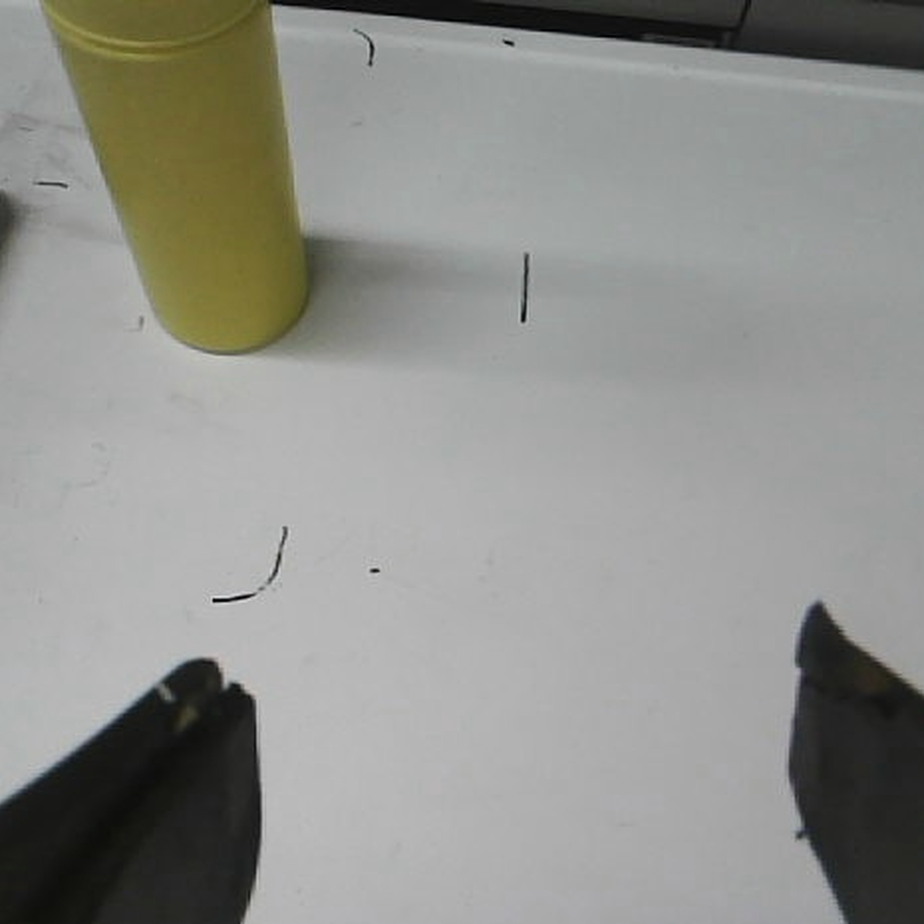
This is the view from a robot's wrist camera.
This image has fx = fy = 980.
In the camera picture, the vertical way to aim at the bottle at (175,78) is up.
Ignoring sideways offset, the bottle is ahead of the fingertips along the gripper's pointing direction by 0.195 m.
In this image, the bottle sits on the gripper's left.
